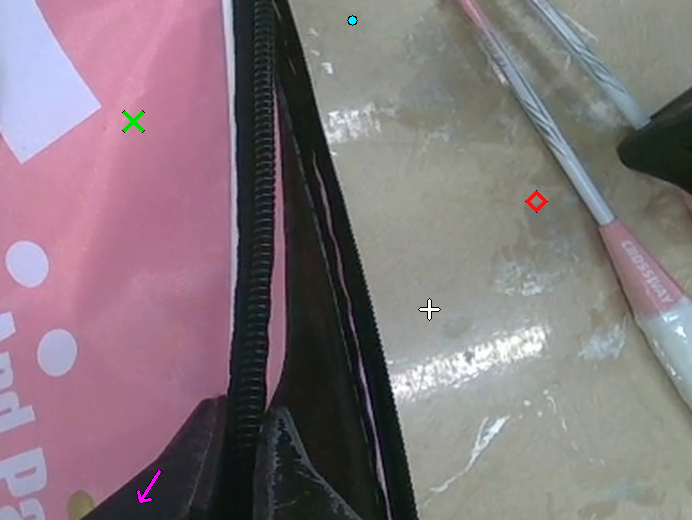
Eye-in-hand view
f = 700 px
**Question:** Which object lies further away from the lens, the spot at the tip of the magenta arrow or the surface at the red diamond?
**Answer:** The surface at the red diamond

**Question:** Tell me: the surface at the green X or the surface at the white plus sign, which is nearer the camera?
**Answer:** The surface at the green X

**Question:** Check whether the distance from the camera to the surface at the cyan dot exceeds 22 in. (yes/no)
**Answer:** No

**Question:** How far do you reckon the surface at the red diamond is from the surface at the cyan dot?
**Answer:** Roughly 4 in

